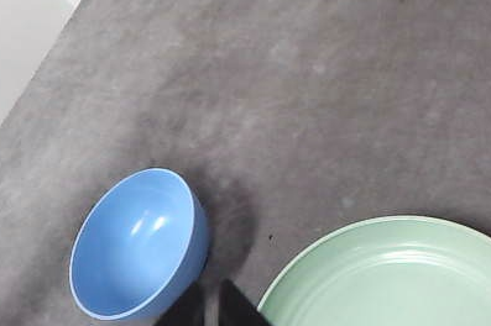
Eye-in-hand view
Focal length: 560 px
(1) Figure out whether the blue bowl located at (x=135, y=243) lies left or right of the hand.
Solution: left
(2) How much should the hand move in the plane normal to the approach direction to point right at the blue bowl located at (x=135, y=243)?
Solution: left by 0.069 m, down by 0.183 m
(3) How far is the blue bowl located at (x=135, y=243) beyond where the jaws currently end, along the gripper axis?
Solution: 0.353 m
